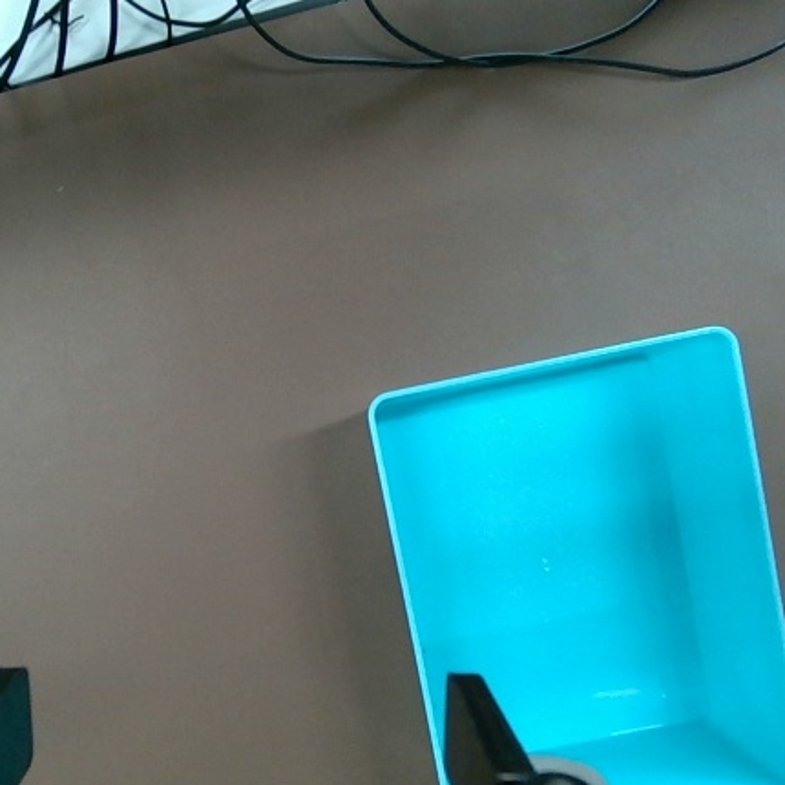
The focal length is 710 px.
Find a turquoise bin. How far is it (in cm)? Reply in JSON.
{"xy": [575, 502], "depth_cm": 55.5}
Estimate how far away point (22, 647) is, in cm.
57.8
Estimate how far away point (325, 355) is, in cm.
56.2
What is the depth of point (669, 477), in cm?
55.1
